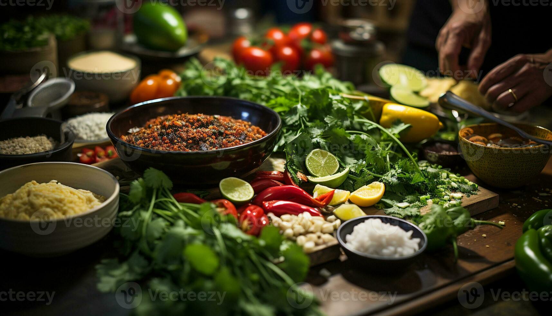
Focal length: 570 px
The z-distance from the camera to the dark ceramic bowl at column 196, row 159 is 29.9 inches.
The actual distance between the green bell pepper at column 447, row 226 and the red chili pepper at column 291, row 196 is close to 8.6 inches.
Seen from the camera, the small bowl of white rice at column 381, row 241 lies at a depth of 27.3 inches.
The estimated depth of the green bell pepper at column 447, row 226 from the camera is 28.2 inches.
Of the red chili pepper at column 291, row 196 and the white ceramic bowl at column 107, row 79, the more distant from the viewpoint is the white ceramic bowl.
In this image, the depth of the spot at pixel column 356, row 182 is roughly 33.9 inches.
